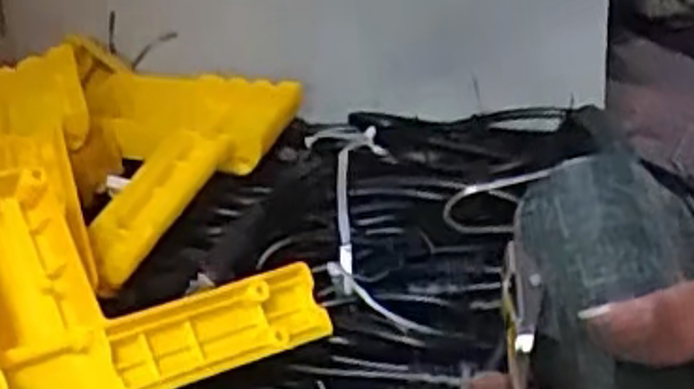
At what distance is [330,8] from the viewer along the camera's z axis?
0.691 meters

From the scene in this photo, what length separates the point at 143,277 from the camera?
460 mm

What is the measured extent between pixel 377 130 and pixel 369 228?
7.7 cm

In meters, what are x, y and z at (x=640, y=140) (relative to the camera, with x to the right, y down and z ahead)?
(0.282, -0.052, 1.063)

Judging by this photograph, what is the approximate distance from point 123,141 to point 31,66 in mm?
66

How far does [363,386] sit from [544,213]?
0.563 ft

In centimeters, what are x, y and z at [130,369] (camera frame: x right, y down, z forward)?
(-8.4, 6.8, 40.7)

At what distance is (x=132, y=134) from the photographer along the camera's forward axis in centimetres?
53.7

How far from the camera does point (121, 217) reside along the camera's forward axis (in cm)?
46.8

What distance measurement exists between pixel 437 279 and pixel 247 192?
10.2 cm

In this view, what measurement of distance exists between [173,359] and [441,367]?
11.6 cm

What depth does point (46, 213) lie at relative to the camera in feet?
1.335

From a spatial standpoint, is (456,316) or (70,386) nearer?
(70,386)

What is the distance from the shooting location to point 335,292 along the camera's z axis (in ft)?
1.573

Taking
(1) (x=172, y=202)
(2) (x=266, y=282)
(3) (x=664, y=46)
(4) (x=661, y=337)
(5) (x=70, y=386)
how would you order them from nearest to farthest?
(4) (x=661, y=337)
(5) (x=70, y=386)
(2) (x=266, y=282)
(1) (x=172, y=202)
(3) (x=664, y=46)

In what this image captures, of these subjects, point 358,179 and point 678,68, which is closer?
point 358,179

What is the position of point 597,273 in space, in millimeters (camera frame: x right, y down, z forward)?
(65, 21, 285)

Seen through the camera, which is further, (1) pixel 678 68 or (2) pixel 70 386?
(1) pixel 678 68

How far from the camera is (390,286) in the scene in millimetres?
486

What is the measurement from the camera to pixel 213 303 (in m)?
0.428

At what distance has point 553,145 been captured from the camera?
576 millimetres

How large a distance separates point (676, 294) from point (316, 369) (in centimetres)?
22.8

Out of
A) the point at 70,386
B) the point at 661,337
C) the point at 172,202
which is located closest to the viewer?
the point at 661,337
